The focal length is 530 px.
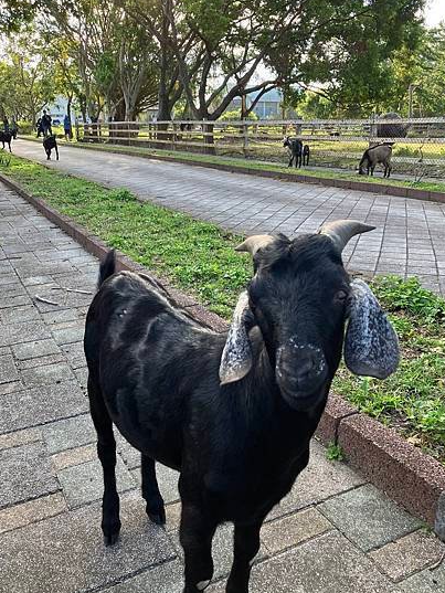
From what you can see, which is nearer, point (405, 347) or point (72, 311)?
point (405, 347)

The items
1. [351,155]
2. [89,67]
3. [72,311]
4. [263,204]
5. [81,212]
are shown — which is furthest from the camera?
[89,67]

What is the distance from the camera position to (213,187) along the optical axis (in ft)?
45.2

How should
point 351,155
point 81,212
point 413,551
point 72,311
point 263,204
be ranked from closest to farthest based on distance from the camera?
point 413,551, point 72,311, point 81,212, point 263,204, point 351,155

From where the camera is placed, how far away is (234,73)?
26.6 meters

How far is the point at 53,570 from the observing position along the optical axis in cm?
234

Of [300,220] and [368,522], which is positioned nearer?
[368,522]

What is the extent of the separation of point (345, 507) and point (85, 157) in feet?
74.2

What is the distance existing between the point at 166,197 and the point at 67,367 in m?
8.27

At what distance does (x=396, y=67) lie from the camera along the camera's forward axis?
41.9m

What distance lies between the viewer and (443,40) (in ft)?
196

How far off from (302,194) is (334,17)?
13.9m

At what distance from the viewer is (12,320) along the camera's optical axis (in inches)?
202

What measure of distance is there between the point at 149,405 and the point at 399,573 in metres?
1.32

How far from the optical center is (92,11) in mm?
29704

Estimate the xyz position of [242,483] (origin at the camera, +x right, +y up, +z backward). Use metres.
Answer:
(0.07, -0.63, -1.78)

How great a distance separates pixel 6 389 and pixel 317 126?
1821 cm

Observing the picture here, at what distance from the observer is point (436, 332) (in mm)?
4193

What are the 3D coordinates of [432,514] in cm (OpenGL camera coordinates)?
(101, -105, -254)

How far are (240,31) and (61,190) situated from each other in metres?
15.8

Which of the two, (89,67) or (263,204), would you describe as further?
(89,67)

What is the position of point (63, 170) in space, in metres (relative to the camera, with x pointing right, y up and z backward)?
(-5.03, 3.98, -16.93)

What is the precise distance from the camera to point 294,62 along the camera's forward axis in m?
25.1
